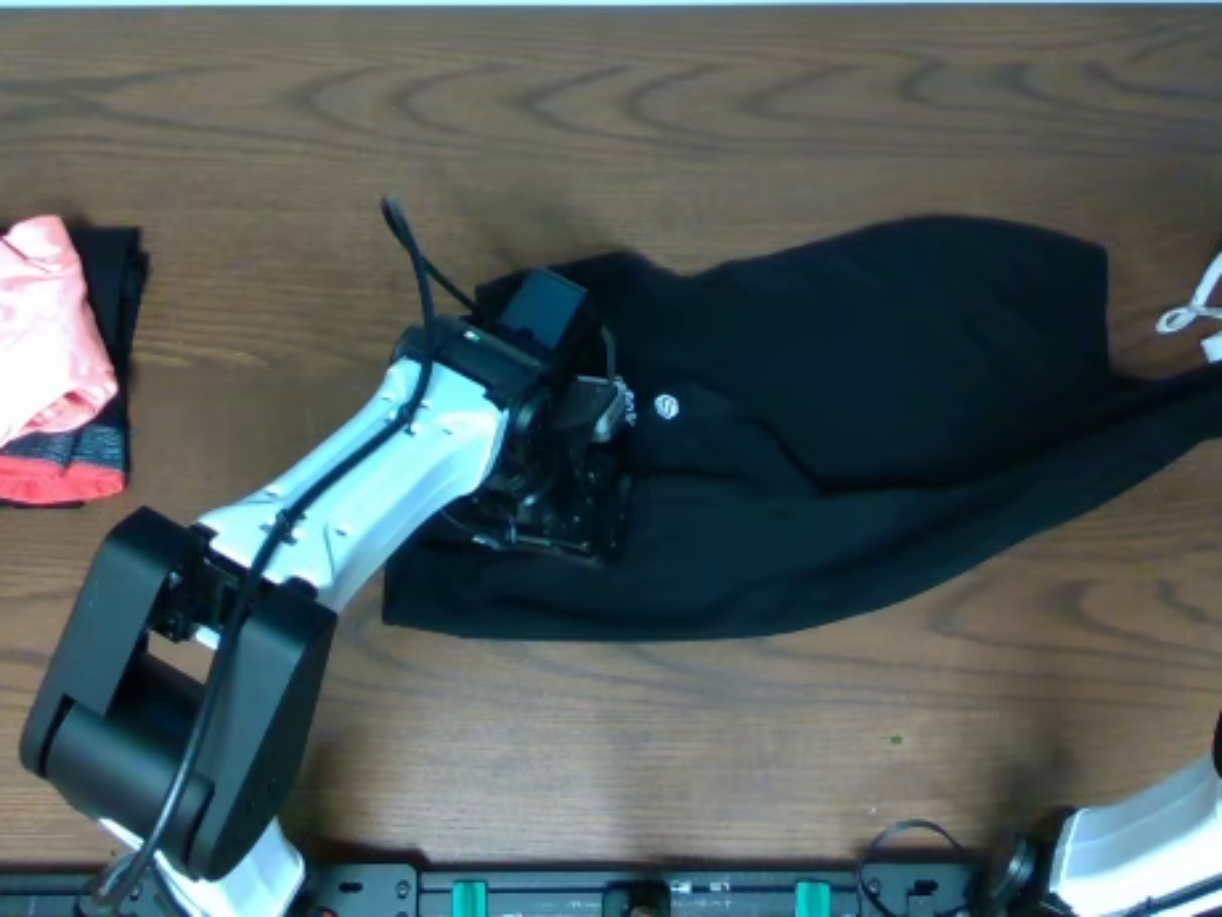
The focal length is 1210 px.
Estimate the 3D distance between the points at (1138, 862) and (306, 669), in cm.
42.8
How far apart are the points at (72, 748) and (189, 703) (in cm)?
4.6
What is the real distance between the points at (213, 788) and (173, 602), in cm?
8.0
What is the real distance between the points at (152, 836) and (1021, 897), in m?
0.51
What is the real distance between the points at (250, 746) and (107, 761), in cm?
6.2
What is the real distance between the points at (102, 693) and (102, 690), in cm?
0.1
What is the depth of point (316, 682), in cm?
47.4
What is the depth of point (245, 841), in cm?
48.8
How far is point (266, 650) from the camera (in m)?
0.44
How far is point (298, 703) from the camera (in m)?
0.46
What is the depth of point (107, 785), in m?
0.47
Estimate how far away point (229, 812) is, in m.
0.45
